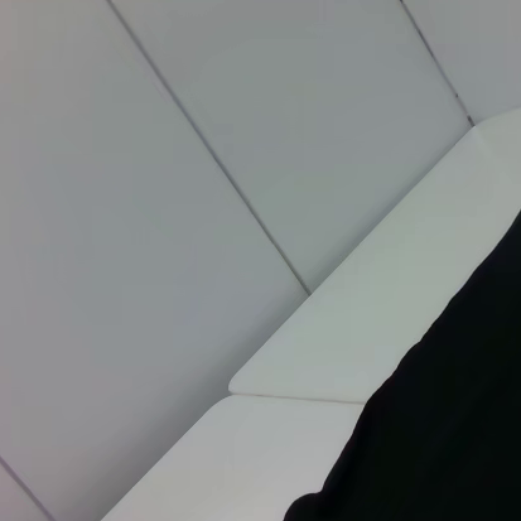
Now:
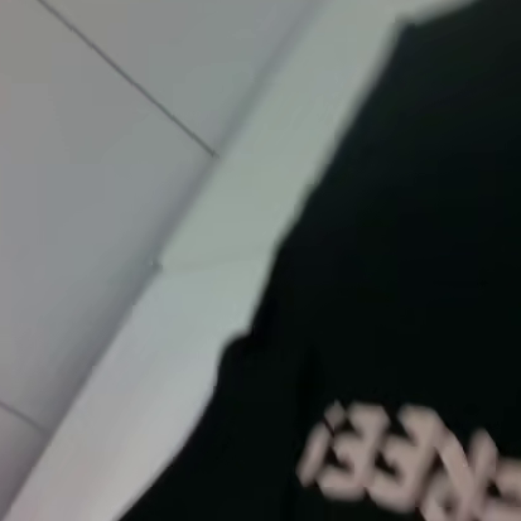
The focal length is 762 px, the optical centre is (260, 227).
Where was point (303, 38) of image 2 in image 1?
[414, 192]
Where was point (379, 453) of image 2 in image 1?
out of view
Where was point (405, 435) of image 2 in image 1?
out of view
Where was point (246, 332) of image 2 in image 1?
[318, 490]
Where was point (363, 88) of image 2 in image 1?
[480, 256]
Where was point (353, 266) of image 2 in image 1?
[455, 446]
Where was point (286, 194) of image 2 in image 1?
[381, 347]
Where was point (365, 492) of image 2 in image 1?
out of view
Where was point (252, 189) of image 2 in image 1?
[341, 333]
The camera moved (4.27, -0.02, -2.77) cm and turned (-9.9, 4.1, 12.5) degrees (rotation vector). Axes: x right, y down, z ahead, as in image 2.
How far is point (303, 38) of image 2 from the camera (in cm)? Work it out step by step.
Same point in image 1: (414, 192)
Lens distortion: small
With the camera's turn undone = (414, 192) rotated by (9.9, -4.1, -12.5) degrees = (336, 32)
Parallax in x = 336 - 303 = 33 px
Pixels from centre = 336 - 260 = 76 px
Depth = (focal length * move right - pixels from centre * move ahead) / parallax = (762 * 4.27 - 76 * (-2.77)) / 33 = (3253.74 - (-210.52)) / 33 = 3464.26 / 33 = 105.0 cm
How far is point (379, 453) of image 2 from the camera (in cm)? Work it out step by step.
Same point in image 1: out of view, so can't triangulate
Depth ≈ 42.9 cm
